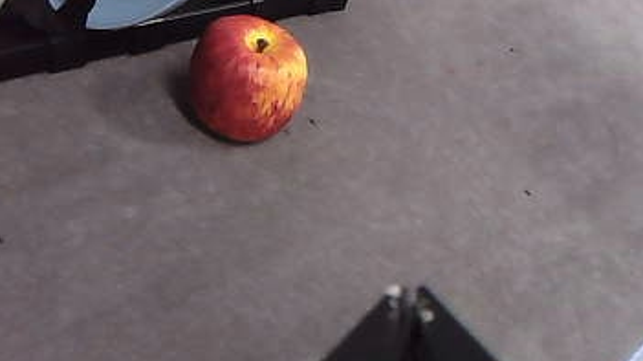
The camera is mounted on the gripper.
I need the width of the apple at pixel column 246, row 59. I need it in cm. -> 6.8 cm
